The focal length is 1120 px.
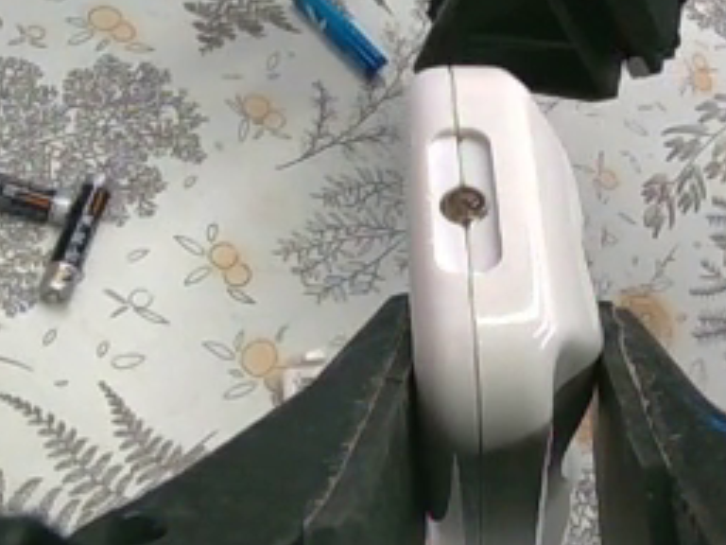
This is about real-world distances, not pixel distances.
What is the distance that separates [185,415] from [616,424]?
265 mm

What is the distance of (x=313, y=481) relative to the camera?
3.52 inches

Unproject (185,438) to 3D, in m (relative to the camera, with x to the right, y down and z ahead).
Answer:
(-0.052, 0.050, 0.352)

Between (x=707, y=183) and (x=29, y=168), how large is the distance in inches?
11.02

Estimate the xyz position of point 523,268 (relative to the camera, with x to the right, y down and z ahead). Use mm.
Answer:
(17, 0, 113)

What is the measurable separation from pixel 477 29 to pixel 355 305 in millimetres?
104

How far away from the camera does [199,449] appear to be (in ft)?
1.16

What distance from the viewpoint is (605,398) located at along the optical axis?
11.5 centimetres

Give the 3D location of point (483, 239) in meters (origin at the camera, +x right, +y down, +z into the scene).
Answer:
(0.013, -0.003, 0.115)

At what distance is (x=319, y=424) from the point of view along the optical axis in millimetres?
101

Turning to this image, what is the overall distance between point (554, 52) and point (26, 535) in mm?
329

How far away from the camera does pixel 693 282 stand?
452mm

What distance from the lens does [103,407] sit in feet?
1.14

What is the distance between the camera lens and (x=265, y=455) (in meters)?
0.10

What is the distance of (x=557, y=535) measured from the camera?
0.496 feet

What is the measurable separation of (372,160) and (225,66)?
0.207 feet

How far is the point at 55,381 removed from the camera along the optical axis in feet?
1.13

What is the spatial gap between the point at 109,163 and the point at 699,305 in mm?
237
